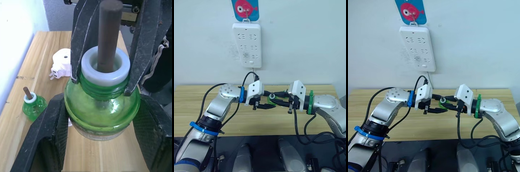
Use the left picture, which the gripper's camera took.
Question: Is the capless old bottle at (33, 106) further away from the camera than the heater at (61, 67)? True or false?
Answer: False

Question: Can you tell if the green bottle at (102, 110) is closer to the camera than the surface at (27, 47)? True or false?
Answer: True

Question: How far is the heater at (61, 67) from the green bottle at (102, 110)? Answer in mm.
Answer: Roughly 262 millimetres.

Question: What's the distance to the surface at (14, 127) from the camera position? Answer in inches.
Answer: Roughly 10.3 inches.

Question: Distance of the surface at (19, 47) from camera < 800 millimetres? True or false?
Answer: True

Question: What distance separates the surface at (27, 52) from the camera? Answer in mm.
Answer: Somewhere near 429 millimetres.

